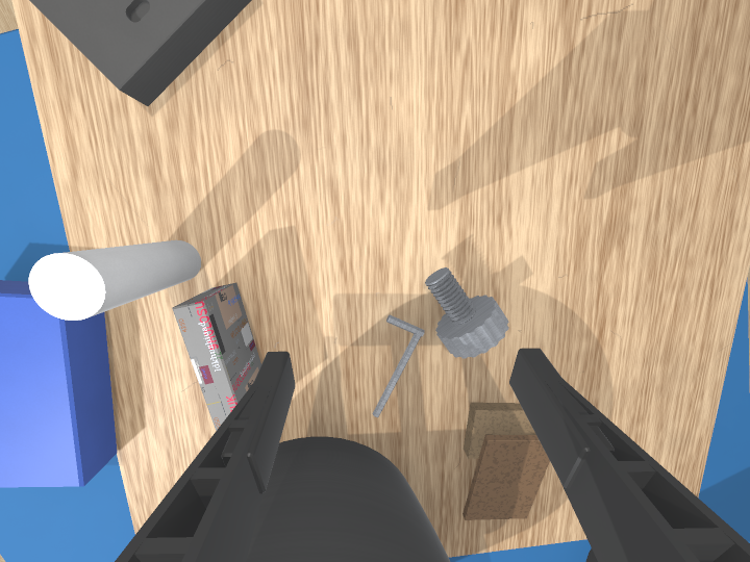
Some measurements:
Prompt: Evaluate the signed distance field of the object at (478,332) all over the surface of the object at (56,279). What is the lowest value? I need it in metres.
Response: 0.127

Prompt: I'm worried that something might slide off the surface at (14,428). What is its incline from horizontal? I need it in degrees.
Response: 0

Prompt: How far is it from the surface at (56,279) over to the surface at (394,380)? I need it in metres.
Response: 0.164

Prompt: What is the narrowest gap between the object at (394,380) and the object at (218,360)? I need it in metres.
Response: 0.065

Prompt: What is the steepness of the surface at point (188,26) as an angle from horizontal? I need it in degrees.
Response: 89

